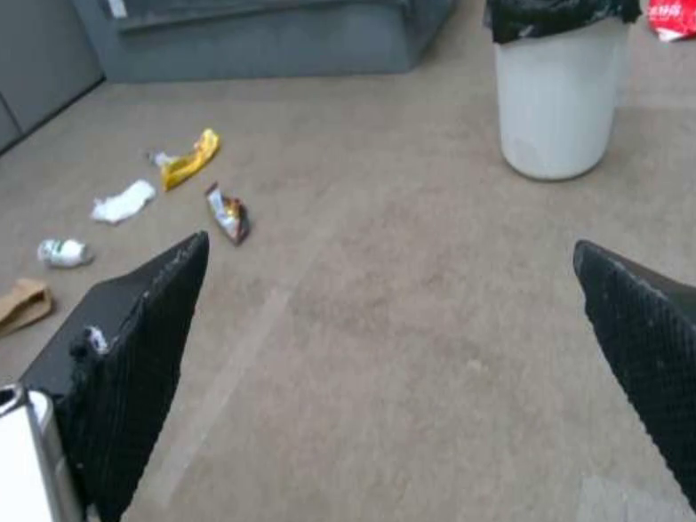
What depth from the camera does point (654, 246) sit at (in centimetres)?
66.7

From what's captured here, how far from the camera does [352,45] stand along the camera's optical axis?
129.3 centimetres

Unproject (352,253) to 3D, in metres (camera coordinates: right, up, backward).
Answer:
(0.009, 0.010, -0.816)

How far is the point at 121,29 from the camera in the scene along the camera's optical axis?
1.598 metres

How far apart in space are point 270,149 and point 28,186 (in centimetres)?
86.1

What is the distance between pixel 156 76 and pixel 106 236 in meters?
0.836

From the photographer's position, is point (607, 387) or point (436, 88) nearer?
point (607, 387)

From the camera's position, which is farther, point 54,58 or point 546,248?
point 54,58

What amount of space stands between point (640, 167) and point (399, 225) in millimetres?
438

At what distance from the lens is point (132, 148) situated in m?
1.367

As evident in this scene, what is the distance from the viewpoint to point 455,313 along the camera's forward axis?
0.677m

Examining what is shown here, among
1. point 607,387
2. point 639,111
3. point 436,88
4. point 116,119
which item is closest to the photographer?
point 607,387

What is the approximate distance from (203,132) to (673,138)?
116.9 centimetres

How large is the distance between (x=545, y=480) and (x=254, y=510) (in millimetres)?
347

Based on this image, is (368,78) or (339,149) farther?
(368,78)

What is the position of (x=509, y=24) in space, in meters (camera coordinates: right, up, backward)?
(0.267, 0.293, -0.717)

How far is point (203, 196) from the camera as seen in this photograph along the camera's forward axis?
107.5cm

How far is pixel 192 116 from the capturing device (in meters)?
1.416

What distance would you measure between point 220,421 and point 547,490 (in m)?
0.437

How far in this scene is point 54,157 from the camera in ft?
4.814

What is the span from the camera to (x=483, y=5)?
4.788ft

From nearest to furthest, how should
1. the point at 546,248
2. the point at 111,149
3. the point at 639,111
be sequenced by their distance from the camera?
the point at 546,248
the point at 639,111
the point at 111,149

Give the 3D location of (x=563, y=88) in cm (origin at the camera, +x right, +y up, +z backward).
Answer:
(35.8, 21.5, -72.4)
